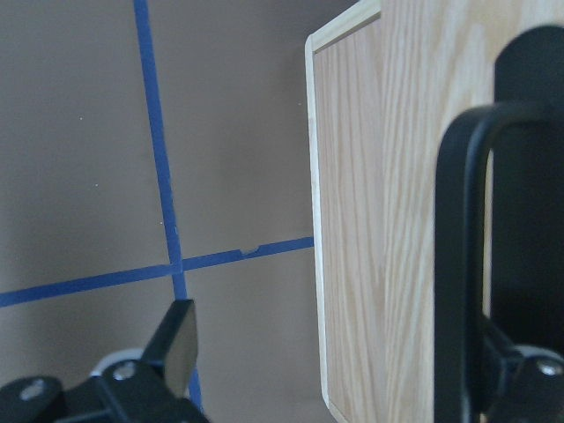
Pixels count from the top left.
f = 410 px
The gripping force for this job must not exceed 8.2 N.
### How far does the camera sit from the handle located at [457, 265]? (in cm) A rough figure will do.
11 cm.

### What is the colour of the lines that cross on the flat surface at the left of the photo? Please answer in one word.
Blue

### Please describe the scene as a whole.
A pale wooden object with visible grain occupies the right side of the view, with a black handle-like part in front of it. To the left is a flat grey surface marked with crossing blue lines. Dark parts of the gripper appear along the bottom edge of the photo.

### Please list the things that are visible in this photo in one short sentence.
The photo shows a grey surface with blue lines, a pale wooden object, a black handle-like part and portions of a dark gripper.

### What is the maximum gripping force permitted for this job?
The maximum permitted gripping force is 8.2 N.

